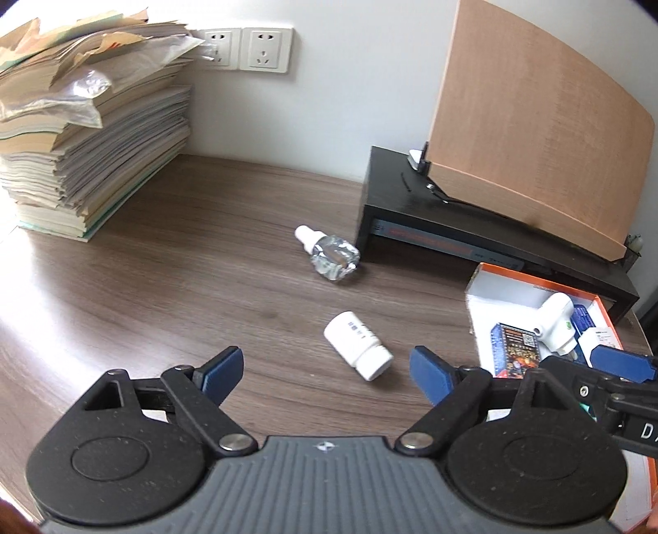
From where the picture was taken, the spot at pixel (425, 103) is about 15.8 inches away.
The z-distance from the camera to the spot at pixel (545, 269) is 13.8 inches.
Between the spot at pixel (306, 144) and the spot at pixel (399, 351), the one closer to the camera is the spot at pixel (399, 351).
